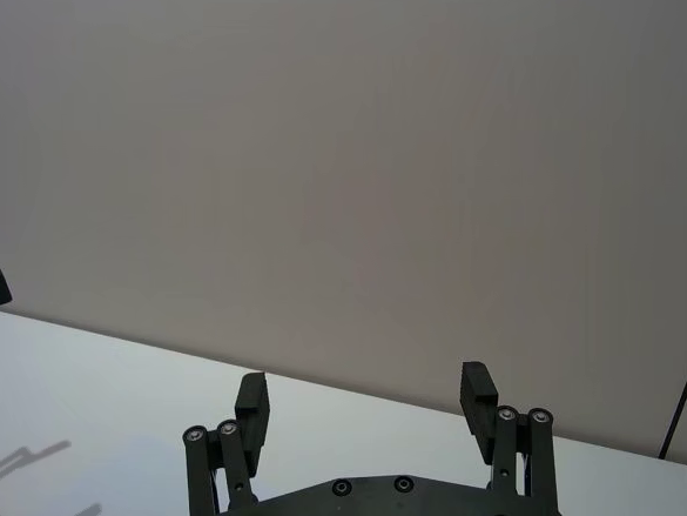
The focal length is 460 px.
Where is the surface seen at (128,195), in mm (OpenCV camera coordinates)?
(-231, -67, 500)

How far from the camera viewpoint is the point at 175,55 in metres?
0.423

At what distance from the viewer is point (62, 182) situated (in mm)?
519

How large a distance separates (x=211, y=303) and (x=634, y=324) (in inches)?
16.87

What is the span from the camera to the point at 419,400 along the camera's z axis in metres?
0.496

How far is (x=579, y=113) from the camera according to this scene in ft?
1.132

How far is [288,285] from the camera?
493 millimetres

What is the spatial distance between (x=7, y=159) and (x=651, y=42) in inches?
24.78

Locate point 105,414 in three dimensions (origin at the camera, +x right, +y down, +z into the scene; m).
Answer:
(-0.224, 0.147, 0.435)

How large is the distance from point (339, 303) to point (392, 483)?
38.8 centimetres

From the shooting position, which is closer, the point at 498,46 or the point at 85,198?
the point at 498,46

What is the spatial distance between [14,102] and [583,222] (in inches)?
22.75

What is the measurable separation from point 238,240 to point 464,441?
0.298 meters

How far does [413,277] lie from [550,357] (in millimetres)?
151

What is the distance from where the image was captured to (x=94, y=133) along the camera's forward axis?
482mm

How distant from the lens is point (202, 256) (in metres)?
0.507

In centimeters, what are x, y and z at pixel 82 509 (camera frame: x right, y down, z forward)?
(-19.6, 18.9, 34.7)

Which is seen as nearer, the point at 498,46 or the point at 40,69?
the point at 498,46

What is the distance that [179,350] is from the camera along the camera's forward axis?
0.571 metres

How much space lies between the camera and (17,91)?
1.605ft

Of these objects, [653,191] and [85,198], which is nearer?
[653,191]
